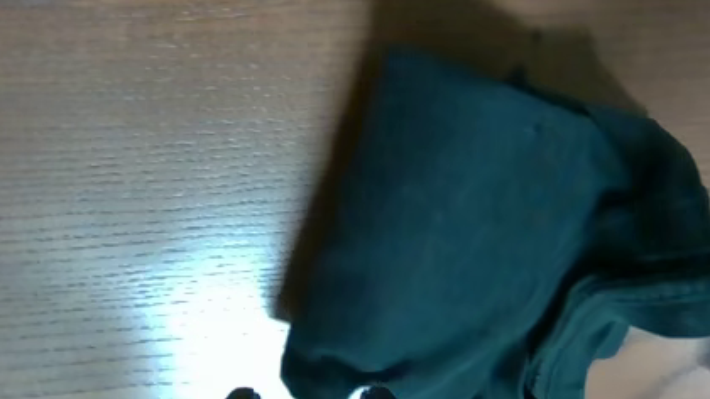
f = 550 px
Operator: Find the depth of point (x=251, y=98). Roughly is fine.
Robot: Around 216 mm
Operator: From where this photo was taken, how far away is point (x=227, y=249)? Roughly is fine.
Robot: Around 231 mm
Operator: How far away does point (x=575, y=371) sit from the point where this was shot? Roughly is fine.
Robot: Around 259 mm
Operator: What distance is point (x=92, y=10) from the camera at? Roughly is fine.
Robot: Around 192 mm
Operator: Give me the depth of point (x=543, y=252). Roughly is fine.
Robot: Around 224 mm
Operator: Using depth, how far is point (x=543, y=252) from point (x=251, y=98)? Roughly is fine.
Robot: Around 131 mm
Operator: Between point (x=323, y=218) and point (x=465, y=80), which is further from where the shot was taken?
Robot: Point (x=323, y=218)
